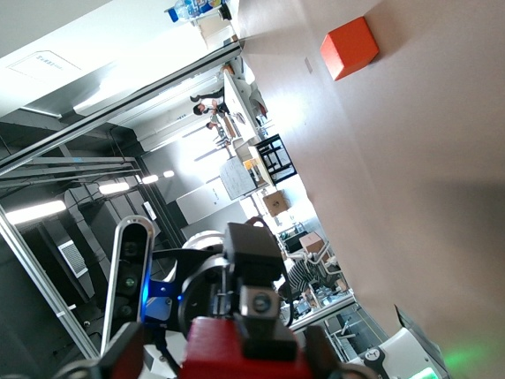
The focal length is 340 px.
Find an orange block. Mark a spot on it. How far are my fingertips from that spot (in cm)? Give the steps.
Where the fingertips would meet: pixel (227, 338), depth ≈ 16.4 cm
Orange block: pixel (348, 49), depth ≈ 42.0 cm
Forward = object depth − fingertip depth = 42.0 − 16.4 = 25.6 cm
Right of the fingertips ≈ 13.3 cm
Down from the fingertips ≈ -26.3 cm
Straight-line distance = √(forward² + right² + down²) = √(25.6² + 13.3² + (-26.3)²) = 39.0 cm
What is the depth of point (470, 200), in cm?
38.3
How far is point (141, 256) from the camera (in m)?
0.266
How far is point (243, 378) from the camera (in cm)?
12.4
